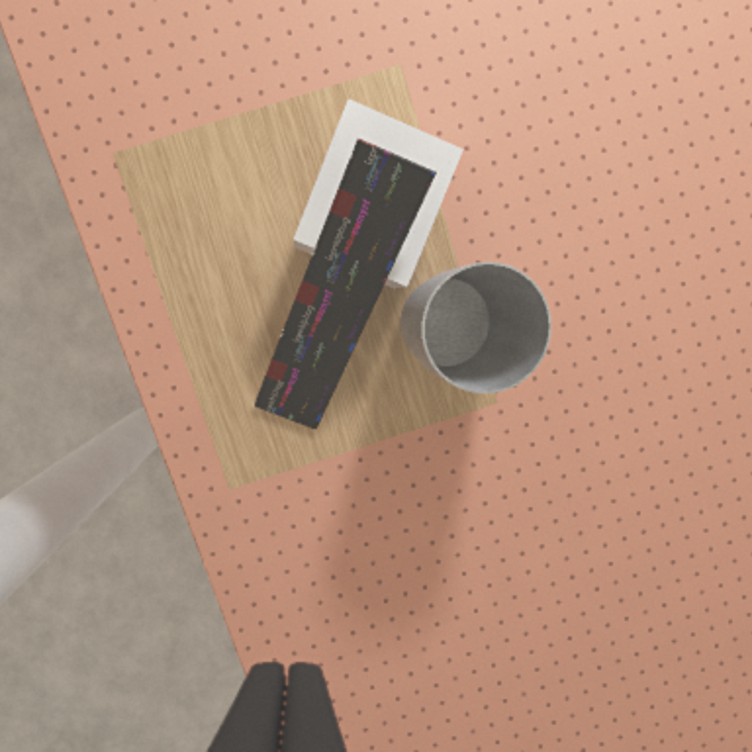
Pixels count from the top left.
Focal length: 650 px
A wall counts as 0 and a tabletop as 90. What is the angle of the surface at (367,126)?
roughly 90°
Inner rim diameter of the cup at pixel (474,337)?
roughly 3.4 inches
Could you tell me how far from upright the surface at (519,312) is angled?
roughly 2°
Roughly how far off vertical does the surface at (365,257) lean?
roughly 63°
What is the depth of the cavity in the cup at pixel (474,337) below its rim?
roughly 4.9 inches
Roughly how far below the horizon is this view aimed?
roughly 81°
